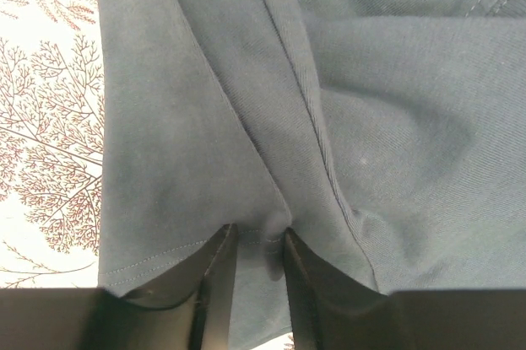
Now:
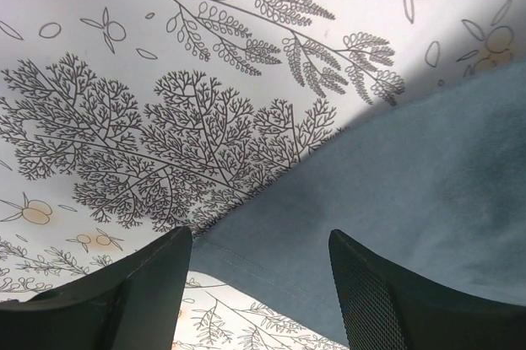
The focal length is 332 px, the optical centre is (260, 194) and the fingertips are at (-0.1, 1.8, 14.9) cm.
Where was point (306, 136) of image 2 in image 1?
[81, 74]
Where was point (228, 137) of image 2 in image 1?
[17, 86]
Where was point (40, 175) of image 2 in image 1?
out of view
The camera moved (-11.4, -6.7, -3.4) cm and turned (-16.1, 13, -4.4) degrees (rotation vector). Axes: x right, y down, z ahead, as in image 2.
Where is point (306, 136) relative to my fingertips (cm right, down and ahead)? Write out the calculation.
In image 1: (81, 74)
Lens distortion: small
Corrected for the turn = (81, 74) rotated by (16.1, -13, 4.4) degrees = (-64, -110)
Shift in x = -64 - 306 = -370 px
Pixels from centre = -64 - 260 = -324 px
Depth = (focal length * move right - pixels from centre * move ahead) / shift = (332 * (-11.4) - (-324) * (-3.4)) / (-370) = (-3784.8 - 1101.6) / (-370) = -4886.4 / (-370) = 13.2 cm
Right of the camera = (x - centre x) * depth / focal length = (306 - 260) * 13.2 / 332 = 1.8 cm
Down from the camera = (y - centre y) * depth / focal length = (136 - 194) * 13.2 / 332 = -2.3 cm
Offset = (right, down, depth) - fingertips = (1.8, -2.3, 13.2) - (-0.1, 1.8, 14.9) = (1.9, -4.1, -1.7) cm
Is that point where the fingertips would close? no
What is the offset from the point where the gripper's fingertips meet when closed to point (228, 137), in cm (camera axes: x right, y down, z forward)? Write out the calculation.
In image 1: (17, 86)
Lens distortion: small
Corrected for the turn = (17, 86) rotated by (16.1, -13, 4.4) degrees = (-174, -113)
Shift in x = -174 - 228 = -402 px
Pixels from centre = -174 - 260 = -434 px
Depth = (focal length * move right - pixels from centre * move ahead) / shift = (332 * (-11.4) - (-434) * (-3.4)) / (-402) = (-3784.8 - 1475.6) / (-402) = -5260.4 / (-402) = 13.1 cm
Right of the camera = (x - centre x) * depth / focal length = (228 - 260) * 13.1 / 332 = -1.3 cm
Down from the camera = (y - centre y) * depth / focal length = (137 - 194) * 13.1 / 332 = -2.2 cm
Offset = (right, down, depth) - fingertips = (-1.3, -2.2, 13.1) - (-0.1, 1.8, 14.9) = (-1.2, -4.0, -1.8) cm
Is that point where the fingertips would close? no
